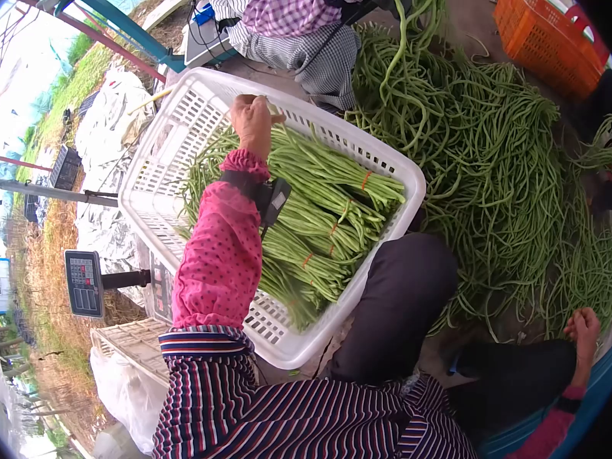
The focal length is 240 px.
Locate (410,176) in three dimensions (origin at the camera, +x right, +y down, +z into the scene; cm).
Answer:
(17.3, -8.6, 35.7)

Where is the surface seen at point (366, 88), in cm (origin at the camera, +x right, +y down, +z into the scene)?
(18.3, -41.1, 58.6)

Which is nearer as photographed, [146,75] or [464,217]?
[464,217]

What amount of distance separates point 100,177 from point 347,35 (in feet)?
6.849

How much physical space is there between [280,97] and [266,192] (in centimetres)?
21.8

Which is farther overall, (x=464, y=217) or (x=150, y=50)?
(x=150, y=50)

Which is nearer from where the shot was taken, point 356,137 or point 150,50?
point 356,137

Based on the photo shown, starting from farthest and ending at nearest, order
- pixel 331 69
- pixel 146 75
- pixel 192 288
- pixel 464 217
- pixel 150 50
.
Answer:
pixel 146 75 → pixel 150 50 → pixel 464 217 → pixel 331 69 → pixel 192 288

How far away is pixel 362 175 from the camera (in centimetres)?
43.1

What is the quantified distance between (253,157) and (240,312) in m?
0.202

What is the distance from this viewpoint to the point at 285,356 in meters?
0.393

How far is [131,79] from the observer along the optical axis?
1.524 meters

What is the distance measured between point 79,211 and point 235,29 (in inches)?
78.50

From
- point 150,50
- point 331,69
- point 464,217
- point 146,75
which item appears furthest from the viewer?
point 146,75

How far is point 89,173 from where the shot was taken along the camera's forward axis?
4.508 ft

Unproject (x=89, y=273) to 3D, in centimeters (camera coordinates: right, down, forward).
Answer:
(-70.8, 15.4, 52.0)

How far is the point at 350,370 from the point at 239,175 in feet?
1.145

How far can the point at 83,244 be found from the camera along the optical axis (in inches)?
51.59

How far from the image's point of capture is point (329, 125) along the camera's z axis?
0.395 meters

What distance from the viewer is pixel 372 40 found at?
520 millimetres

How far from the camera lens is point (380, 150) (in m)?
0.358

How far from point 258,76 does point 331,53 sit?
559 millimetres

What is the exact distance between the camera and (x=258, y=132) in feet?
1.006
